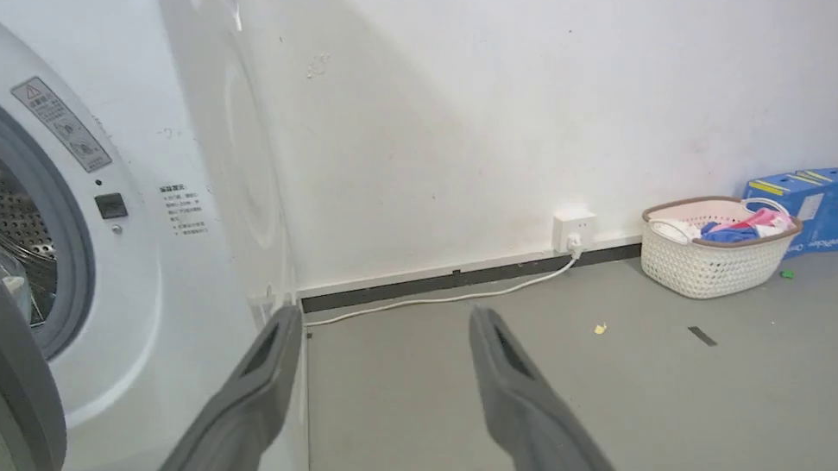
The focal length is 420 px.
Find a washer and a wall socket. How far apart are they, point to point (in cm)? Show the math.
Washer: pixel (14, 85), depth ~ 32.1 cm
Wall socket: pixel (573, 222), depth ~ 102.1 cm
Offset in the image plane ~ 76.5 cm
Depth offset = 102.1 - 32.1 = 70.0 cm
Total distance = sqrt(offset in the image plane**2 + depth offset**2) = sqrt(76.5**2 + 70.0**2) = 103.7 cm
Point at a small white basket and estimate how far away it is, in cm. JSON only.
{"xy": [708, 269], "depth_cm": 89.6}
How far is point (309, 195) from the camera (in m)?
0.935
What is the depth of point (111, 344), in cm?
44.7
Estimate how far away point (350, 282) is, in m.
1.051
